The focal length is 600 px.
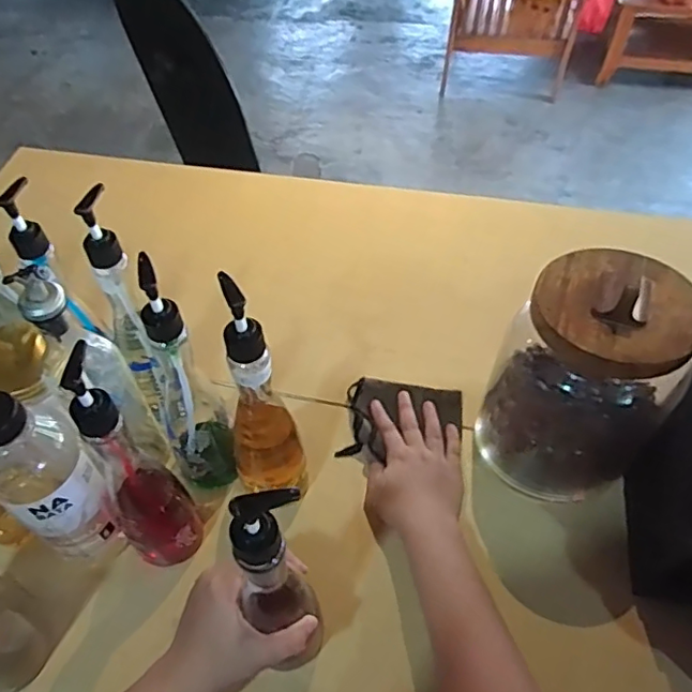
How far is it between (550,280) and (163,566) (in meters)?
0.44

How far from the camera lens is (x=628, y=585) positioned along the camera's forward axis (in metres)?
0.57

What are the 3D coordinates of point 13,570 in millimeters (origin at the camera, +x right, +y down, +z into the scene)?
(-336, 227, 562)

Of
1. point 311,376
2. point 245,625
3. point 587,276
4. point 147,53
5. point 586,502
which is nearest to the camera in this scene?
point 245,625

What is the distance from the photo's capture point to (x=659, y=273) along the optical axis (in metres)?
0.53

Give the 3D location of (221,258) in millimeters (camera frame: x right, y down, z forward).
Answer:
(-177, -121, 837)

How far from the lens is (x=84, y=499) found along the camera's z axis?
48.3cm

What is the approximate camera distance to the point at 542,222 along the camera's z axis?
90.6 cm

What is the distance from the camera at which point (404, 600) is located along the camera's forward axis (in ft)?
1.81

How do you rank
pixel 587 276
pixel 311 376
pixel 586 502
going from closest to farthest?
pixel 587 276, pixel 586 502, pixel 311 376

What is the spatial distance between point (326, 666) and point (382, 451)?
21.1cm

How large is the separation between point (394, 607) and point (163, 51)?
0.95 metres

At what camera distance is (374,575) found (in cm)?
56.7

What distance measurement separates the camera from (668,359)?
46.1cm

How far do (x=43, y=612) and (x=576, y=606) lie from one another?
1.631 feet

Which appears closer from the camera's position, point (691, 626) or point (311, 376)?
point (691, 626)

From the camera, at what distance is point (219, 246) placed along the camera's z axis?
2.794 ft

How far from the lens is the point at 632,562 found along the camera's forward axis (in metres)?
0.58

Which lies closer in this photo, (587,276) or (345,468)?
(587,276)

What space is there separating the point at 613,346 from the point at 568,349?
30 millimetres

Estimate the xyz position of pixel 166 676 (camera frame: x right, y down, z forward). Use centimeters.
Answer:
(-13.7, 25.3, 43.4)

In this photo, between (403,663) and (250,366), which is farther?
(403,663)

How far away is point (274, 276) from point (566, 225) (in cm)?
41.6
